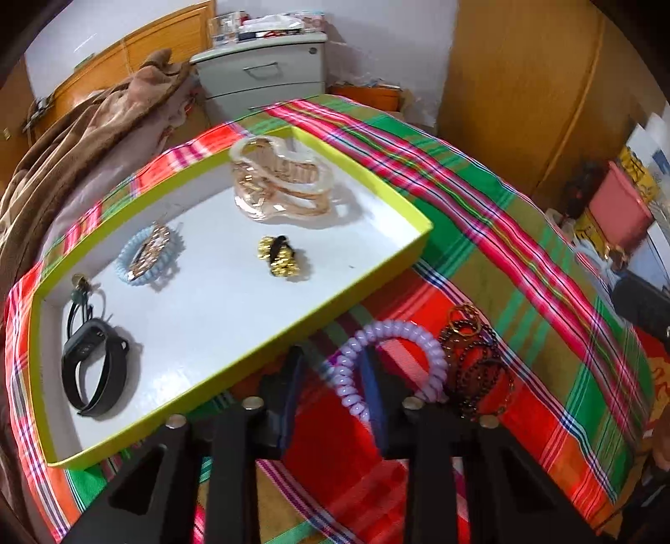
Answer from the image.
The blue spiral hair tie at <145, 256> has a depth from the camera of 0.13 m.
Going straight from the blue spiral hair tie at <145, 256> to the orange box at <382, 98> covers 1.08 m.
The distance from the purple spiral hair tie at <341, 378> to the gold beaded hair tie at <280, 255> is 0.07 m.
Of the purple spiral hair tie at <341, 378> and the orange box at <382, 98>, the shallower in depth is the purple spiral hair tie.
